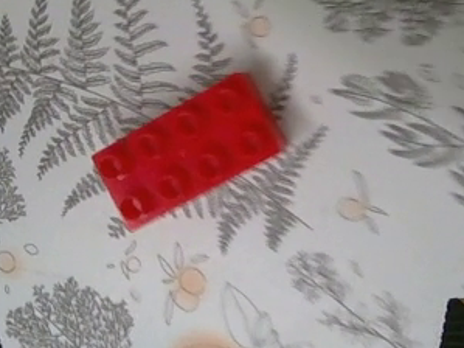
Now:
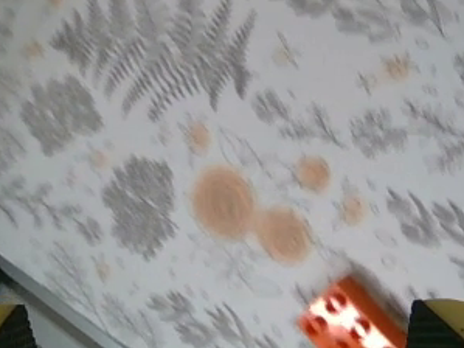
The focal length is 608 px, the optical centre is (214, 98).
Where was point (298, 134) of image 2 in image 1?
[354, 329]
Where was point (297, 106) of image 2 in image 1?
[361, 289]
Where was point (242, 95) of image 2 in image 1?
[275, 245]
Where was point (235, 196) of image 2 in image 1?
out of view
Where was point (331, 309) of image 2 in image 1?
out of view
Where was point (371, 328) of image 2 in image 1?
out of view
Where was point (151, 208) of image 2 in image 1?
out of view
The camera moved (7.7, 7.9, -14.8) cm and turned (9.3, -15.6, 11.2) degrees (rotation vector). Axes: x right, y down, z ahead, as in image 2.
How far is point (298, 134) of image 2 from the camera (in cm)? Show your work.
Same point in image 1: (354, 329)
Lens distortion: small
Without the rotation = (354, 329) rotated by (-9.3, 15.6, -11.2) degrees = (631, 431)
Parallax in x = 631 - 298 = 333 px
Pixels from centre = 631 - 214 = 417 px
Depth = (focal length * move right - pixels from centre * move ahead) / parallax = (608 * 7.7 - 417 * (-14.8)) / 333 = (4681.6 - (-6171.6)) / 333 = 10853.2 / 333 = 32.6 cm
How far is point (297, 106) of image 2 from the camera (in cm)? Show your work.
Same point in image 1: (361, 289)
Lens distortion: small
Without the rotation = (361, 289) rotated by (-9.3, 15.6, -11.2) degrees = (626, 379)
Parallax in x = 626 - 297 = 329 px
Pixels from centre = 626 - 214 = 412 px
Depth = (focal length * move right - pixels from centre * move ahead) / parallax = (608 * 7.7 - 412 * (-14.8)) / 329 = (4681.6 - (-6097.6)) / 329 = 10779.2 / 329 = 32.8 cm
